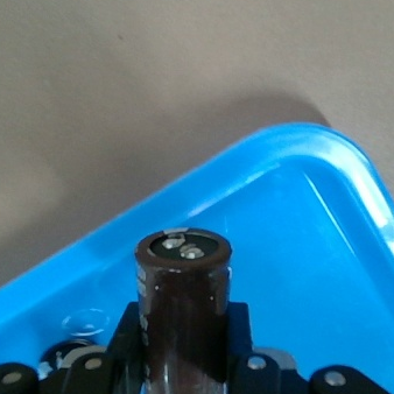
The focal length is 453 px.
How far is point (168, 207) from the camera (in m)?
0.182
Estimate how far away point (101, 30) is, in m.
0.196
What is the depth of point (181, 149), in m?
0.210
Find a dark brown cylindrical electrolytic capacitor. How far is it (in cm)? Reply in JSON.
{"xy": [184, 326], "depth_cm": 13.4}
